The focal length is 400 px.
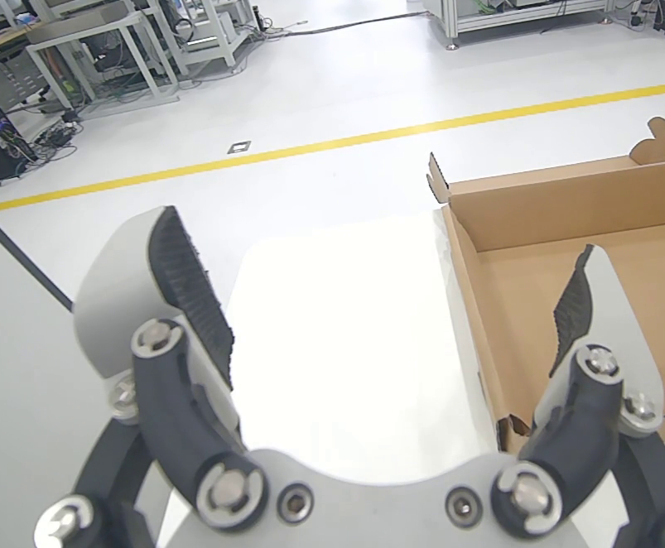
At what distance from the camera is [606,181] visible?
35.0 cm

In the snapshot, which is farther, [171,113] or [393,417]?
[171,113]

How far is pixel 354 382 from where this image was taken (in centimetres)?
34.7

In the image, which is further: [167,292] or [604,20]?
[604,20]

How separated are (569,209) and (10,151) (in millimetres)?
3463

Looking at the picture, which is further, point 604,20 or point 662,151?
point 604,20

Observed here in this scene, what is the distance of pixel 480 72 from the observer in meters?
2.27

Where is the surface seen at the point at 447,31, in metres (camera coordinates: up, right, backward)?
(1.773, 0.830, -2.632)

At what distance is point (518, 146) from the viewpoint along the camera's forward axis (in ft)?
5.48

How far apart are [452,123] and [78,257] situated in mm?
1916

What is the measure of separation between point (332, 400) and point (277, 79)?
313.9 centimetres

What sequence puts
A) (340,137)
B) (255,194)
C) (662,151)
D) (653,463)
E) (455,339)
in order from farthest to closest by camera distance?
1. (340,137)
2. (255,194)
3. (662,151)
4. (455,339)
5. (653,463)

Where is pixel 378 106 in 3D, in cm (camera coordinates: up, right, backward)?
(100.1, 27.2, -226.7)

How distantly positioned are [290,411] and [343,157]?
1.77m

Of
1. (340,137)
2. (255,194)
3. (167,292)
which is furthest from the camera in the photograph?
(340,137)

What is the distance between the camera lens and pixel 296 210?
1.75m

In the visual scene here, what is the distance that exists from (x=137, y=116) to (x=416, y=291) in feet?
11.14

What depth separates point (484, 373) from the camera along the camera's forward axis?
0.805ft

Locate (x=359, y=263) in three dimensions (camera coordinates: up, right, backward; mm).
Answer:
(12, 29, -439)

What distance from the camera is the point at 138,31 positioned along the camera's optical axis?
127.82 inches

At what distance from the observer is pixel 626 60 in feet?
6.47

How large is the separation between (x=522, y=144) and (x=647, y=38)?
1.51m

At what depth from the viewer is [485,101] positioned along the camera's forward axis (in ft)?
6.65
